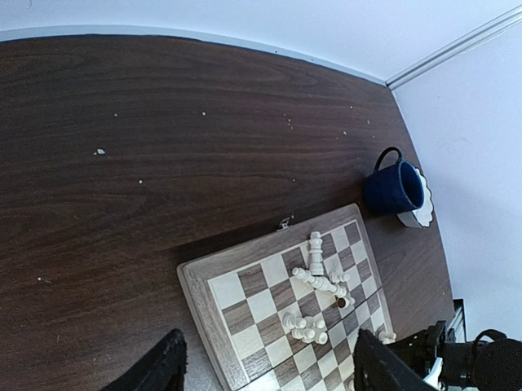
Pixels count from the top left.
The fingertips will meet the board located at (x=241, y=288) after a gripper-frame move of 3cm to the left, 11cm down and 15cm forward.
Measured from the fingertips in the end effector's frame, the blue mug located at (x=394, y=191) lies 20cm to the right, 7cm down and 33cm forward.
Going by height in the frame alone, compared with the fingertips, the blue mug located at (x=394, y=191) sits higher.
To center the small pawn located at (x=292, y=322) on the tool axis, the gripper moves 3cm to the right and 16cm down.
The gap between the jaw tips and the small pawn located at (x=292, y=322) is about 22cm.
